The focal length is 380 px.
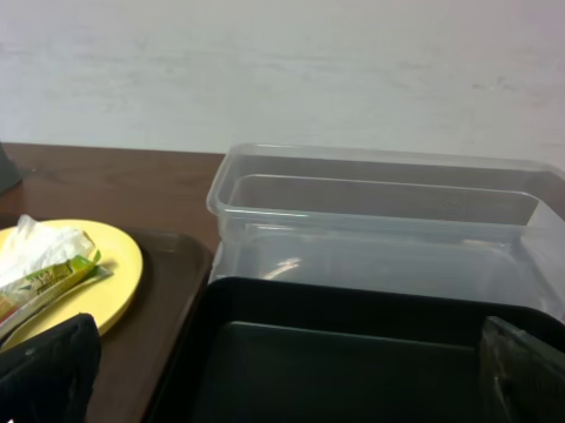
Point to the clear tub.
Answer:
(404, 223)

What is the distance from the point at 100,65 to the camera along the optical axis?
0.552 meters

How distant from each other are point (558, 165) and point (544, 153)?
0.035 metres

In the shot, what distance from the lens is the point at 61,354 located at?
0.273 ft

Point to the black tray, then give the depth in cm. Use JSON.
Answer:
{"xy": [381, 351], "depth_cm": 29.6}

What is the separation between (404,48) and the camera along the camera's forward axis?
52.5 cm

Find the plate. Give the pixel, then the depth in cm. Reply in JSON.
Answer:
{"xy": [119, 254], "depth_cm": 36.0}

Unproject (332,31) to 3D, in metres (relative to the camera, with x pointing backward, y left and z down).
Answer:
(-0.517, -0.068, -0.246)

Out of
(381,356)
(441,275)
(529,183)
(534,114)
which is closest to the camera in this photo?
(381,356)

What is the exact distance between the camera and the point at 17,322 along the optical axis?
10.83 inches

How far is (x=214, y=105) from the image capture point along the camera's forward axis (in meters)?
0.577

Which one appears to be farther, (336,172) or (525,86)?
(525,86)

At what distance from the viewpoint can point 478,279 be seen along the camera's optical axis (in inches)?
13.19

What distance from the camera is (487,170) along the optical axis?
37.6 centimetres

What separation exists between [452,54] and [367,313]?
41.3 centimetres

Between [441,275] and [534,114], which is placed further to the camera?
[534,114]

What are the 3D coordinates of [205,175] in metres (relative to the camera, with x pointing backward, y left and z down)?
(-0.550, 0.111, -0.052)

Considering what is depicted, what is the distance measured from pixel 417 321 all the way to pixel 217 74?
432 mm

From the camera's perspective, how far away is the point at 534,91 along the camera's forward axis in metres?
0.549

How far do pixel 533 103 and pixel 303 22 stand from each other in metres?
0.359
